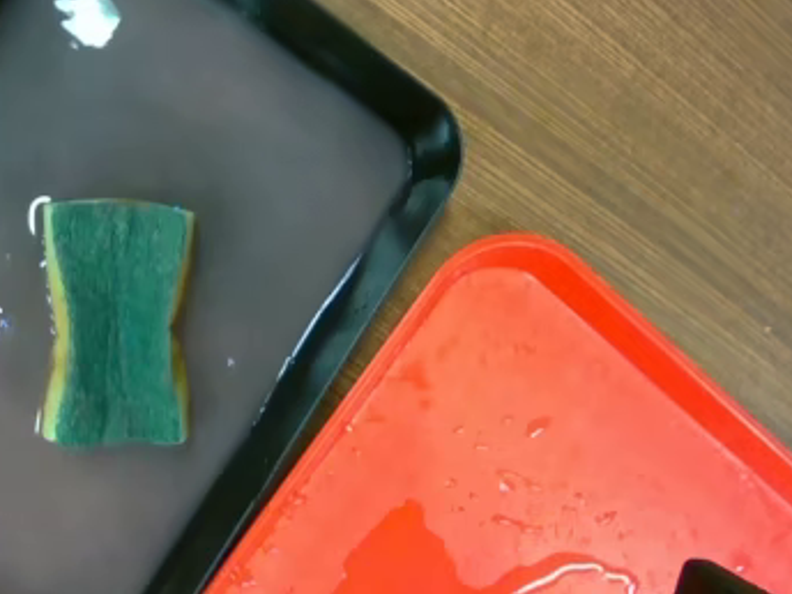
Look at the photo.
To fit around the green-and-yellow sponge, the fingers should spread 4.2 cm.
Judging from the image, the green-and-yellow sponge is about 8.9 cm long.
The z-distance from the camera to the green-and-yellow sponge is 27.0 cm.
